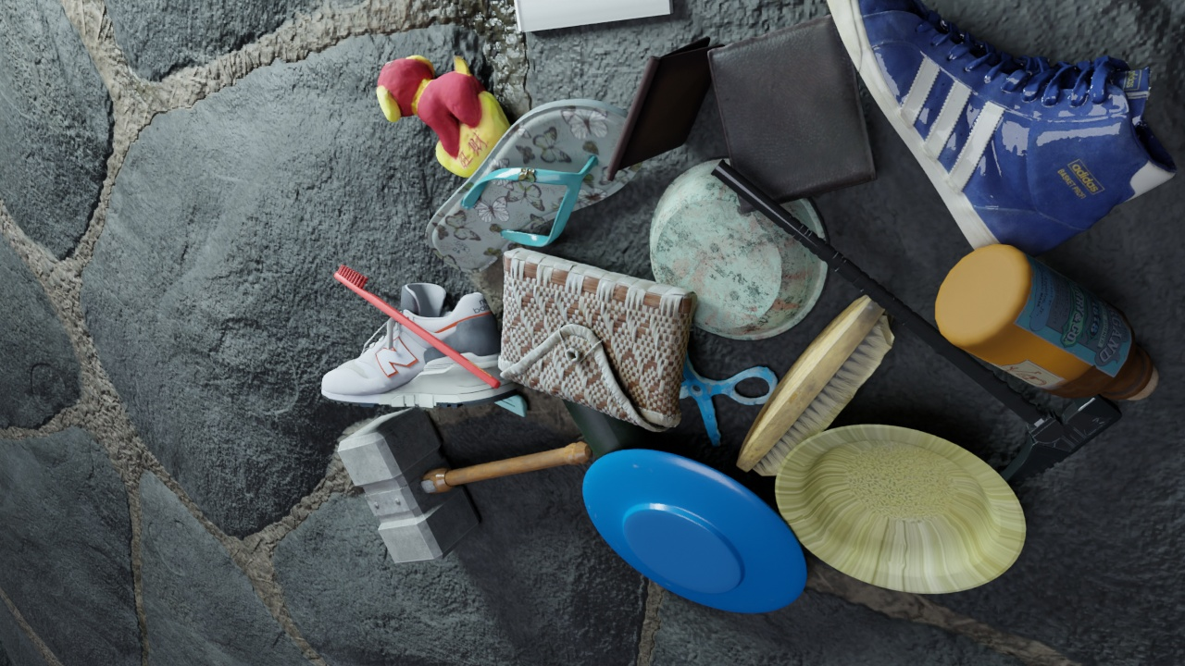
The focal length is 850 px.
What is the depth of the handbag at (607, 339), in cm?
72.9
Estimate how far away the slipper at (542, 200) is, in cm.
74.7
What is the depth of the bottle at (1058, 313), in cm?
54.1
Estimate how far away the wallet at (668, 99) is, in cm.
62.2
